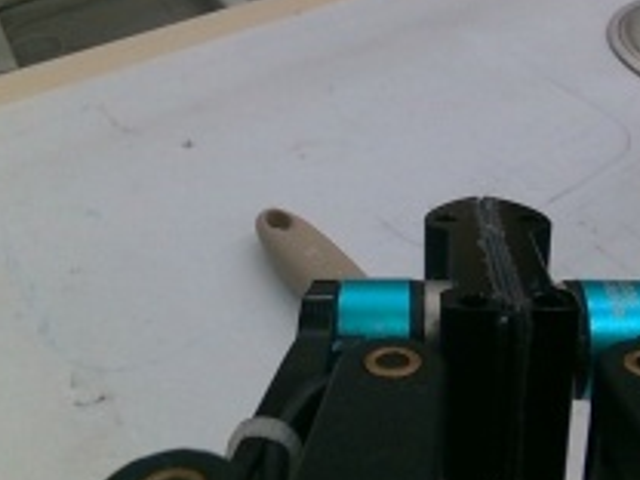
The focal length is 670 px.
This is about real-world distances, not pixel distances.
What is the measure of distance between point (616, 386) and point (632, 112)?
317 millimetres

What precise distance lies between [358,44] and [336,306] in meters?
0.35

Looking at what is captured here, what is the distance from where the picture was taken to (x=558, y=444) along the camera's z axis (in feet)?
0.24

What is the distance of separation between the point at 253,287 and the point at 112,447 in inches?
3.00

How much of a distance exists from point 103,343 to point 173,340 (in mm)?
25

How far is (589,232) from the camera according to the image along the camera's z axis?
0.27m

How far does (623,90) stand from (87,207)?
281mm

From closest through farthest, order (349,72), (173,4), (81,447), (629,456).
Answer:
(629,456), (81,447), (349,72), (173,4)

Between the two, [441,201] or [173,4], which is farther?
[173,4]

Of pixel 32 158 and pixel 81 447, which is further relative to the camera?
pixel 32 158

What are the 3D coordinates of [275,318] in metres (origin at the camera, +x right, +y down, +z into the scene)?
(-0.016, 0.029, 0.256)

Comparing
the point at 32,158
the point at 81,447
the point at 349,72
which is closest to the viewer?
the point at 81,447

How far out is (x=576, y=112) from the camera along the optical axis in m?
0.34

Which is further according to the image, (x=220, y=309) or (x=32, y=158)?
(x=32, y=158)

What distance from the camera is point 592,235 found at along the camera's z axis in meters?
0.27

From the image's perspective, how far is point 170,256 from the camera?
11.23 inches

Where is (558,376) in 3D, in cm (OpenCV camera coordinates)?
(2.6, 1.5, 7.0)

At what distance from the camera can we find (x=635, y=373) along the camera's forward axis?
0.06 meters

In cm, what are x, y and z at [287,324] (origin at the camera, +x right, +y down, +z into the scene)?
(-1.1, 3.1, 25.4)

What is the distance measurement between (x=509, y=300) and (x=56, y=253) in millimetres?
255

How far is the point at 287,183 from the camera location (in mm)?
313

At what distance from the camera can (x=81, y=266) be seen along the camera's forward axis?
0.29m

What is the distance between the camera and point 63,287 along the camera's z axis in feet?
0.91
